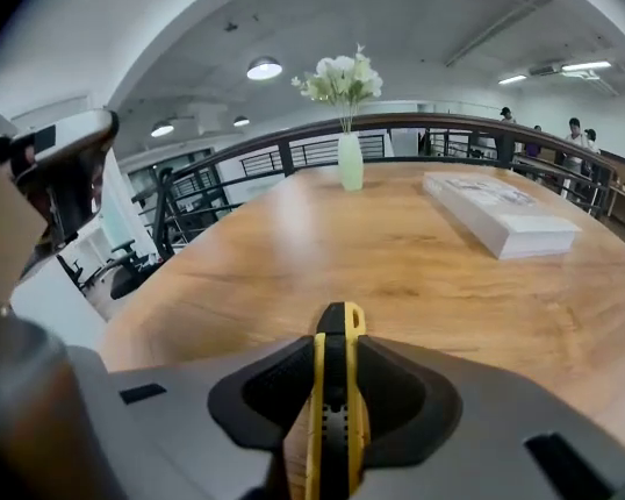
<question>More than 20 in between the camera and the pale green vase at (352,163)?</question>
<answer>Nope</answer>
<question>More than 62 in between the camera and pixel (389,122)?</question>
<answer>Nope</answer>
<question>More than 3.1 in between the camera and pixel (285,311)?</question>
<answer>Yep</answer>
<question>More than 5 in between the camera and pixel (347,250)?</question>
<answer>Yep</answer>
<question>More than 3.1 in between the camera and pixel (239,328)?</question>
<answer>Yep</answer>
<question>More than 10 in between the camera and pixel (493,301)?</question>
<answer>Nope</answer>
